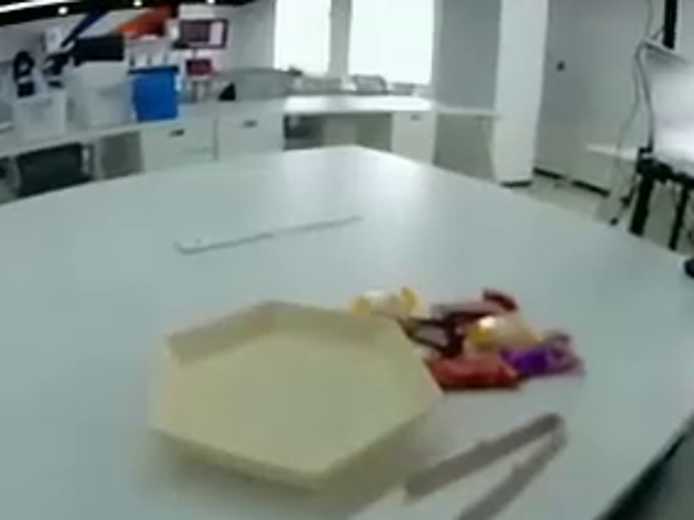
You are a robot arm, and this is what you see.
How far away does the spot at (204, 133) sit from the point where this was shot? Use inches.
99.4 in

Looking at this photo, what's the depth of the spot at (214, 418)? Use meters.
0.345 m

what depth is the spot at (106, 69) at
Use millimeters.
2309 mm

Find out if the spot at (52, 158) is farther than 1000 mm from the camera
yes

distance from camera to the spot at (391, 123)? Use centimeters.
341.7 cm

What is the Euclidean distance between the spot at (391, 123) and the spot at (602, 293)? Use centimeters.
297.1 cm

